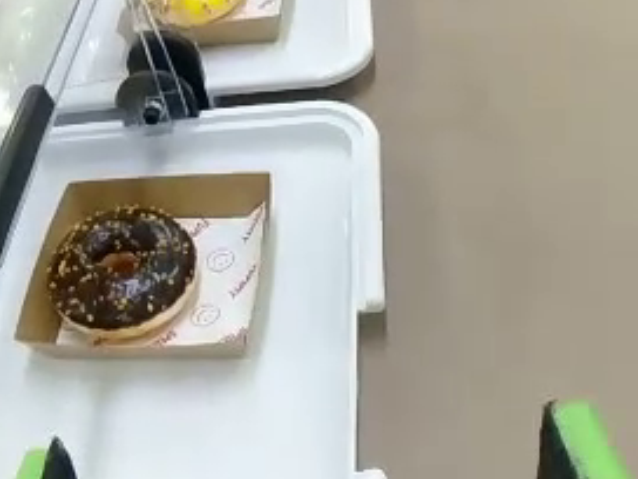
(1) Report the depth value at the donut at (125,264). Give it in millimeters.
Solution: Depth: 514 mm.
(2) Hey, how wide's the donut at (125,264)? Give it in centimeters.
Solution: Somewhere near 9.1 cm.
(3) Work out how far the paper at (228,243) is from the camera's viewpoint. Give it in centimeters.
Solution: It's 54.1 cm away.
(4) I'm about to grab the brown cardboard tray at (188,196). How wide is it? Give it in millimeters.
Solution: About 146 mm across.
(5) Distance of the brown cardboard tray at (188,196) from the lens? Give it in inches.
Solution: 21.9 in.
